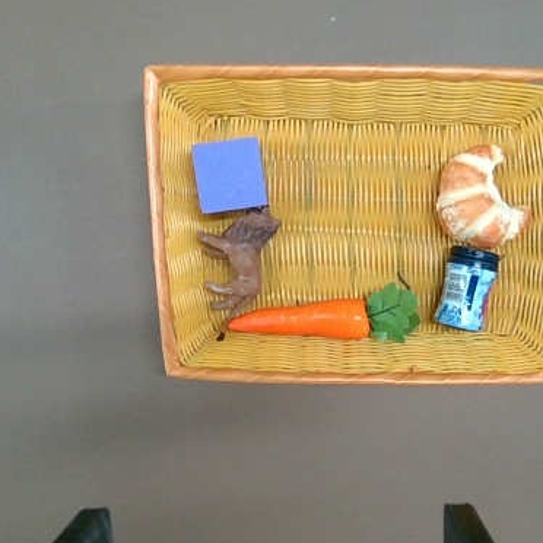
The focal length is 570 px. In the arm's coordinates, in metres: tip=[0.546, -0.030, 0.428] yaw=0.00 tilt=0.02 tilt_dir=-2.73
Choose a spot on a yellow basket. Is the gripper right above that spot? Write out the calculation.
Yellow basket: pixel (356, 79)
Going straight down, the gripper lands at: (310, 318)
Offset right in the image ≈ 0.045 m
Offset up in the image ≈ 0.217 m
Image right, in the arm's axes = (cos(yaw), sin(yaw)) = (cos(0.00), sin(0.00)) = (1.000, 0.000)
Image up, in the arm's axes = (-sin(yaw), cos(yaw)) = (0.000, 1.000)
Move = offset right × image right + offset up × image up = 0.045 × (1.000, 0.000) + 0.217 × (0.000, 1.000) = (0.045, 0.217) m
Goal = tip + move = (0.546, -0.030) + (0.045, 0.217) = (0.591, 0.187) m
Length of the move = √(0.045² + 0.217²) = 0.222 m
Lined up (within 0.02 m)? 0.222 ≥ 0.02, so no
